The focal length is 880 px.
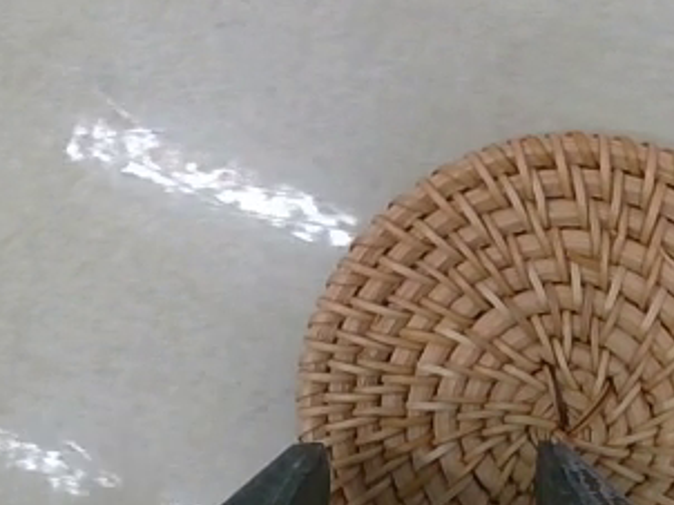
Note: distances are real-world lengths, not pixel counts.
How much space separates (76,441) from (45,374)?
15 millimetres

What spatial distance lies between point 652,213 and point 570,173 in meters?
0.016

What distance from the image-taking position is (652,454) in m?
0.142

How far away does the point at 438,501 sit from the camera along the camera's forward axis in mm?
150

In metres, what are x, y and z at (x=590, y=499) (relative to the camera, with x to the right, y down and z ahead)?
(0.033, 0.032, 0.108)

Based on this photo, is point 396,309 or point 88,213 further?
point 88,213

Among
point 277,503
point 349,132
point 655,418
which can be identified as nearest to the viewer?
point 277,503

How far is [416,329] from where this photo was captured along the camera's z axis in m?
0.153

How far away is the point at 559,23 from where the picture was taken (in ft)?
0.510

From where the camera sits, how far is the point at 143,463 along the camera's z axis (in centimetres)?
17.4

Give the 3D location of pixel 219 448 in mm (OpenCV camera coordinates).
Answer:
(-22, 38, 170)

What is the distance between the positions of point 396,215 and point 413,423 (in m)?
0.037

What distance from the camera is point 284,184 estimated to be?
16.8cm

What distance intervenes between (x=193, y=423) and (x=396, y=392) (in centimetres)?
4.3

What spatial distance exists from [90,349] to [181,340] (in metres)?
0.019

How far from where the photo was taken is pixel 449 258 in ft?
0.501

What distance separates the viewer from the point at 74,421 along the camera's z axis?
17.8cm

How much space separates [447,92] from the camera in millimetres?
160

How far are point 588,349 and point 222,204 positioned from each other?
73 millimetres

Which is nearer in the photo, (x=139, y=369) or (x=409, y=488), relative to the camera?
(x=409, y=488)

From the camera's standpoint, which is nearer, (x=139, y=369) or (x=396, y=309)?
(x=396, y=309)

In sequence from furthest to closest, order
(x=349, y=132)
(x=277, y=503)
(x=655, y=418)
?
(x=349, y=132) → (x=655, y=418) → (x=277, y=503)

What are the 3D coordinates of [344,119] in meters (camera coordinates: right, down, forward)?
(0.002, -0.024, 0.165)
